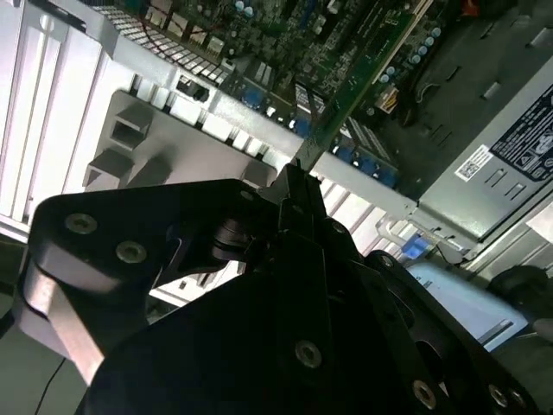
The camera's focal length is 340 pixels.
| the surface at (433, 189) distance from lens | 24.4 centimetres |
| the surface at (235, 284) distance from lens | 8.2 centimetres |
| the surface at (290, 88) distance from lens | 29.9 centimetres |
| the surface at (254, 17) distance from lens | 32.1 centimetres |
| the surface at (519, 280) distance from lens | 48.9 centimetres |
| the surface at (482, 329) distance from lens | 51.9 centimetres |
